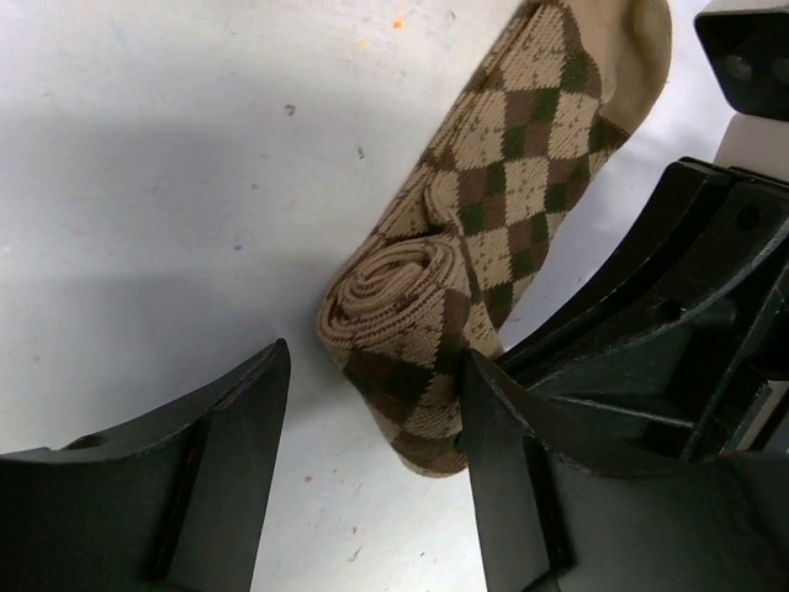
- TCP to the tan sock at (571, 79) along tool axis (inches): 3.5
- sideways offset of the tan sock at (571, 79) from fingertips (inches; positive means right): +2.7
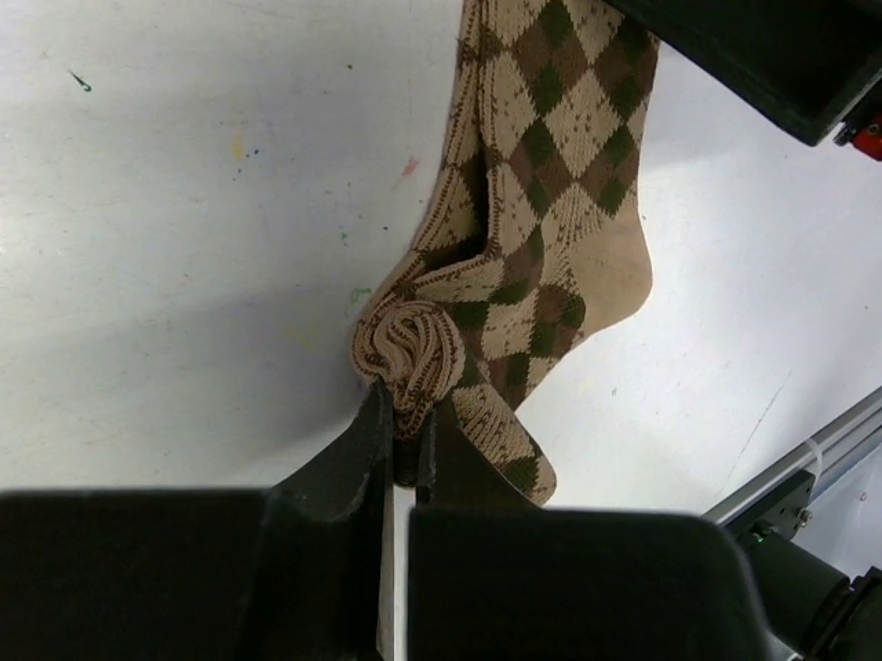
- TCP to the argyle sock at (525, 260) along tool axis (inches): 2.0
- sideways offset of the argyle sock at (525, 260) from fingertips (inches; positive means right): +1.3
